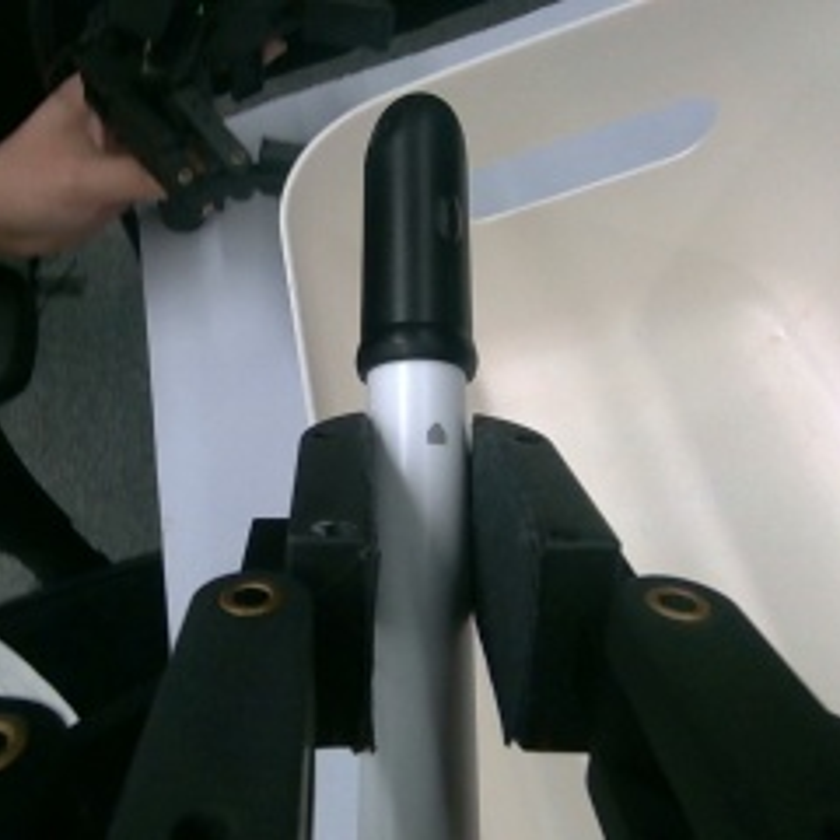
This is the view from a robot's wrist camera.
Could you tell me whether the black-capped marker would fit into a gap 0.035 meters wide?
yes
